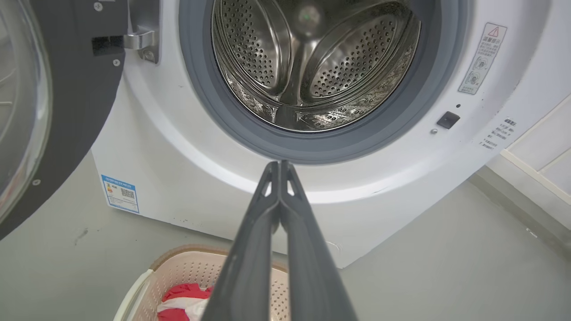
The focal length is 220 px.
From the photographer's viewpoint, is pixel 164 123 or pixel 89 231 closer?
pixel 164 123

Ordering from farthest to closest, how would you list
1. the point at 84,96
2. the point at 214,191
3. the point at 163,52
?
the point at 214,191 > the point at 163,52 > the point at 84,96

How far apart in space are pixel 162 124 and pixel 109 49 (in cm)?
13.2

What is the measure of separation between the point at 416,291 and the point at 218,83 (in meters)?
0.783

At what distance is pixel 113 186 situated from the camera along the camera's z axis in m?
0.444

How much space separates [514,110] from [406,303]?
0.588 metres

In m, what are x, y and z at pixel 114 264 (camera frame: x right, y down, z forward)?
(-0.355, 0.231, 0.448)

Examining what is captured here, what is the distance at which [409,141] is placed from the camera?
33.4 centimetres

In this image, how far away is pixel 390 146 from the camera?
344 mm

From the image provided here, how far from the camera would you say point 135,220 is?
20.44 inches

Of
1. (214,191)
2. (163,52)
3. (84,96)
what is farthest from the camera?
(214,191)

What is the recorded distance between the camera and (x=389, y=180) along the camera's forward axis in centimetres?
37.5

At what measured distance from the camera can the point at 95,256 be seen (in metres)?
0.446

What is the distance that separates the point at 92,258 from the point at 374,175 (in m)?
0.591

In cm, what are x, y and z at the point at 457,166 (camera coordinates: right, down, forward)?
(26.8, 1.8, 33.0)

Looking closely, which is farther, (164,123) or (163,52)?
(164,123)

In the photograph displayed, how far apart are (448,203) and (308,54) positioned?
99.9 centimetres

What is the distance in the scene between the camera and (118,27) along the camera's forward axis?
0.217m

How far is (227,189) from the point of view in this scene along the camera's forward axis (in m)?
0.411

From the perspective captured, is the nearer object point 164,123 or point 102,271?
point 164,123

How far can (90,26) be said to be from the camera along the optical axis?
19.4cm

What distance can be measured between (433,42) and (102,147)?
524 mm

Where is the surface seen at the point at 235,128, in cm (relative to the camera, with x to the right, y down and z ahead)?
(-7.6, -4.2, 34.8)
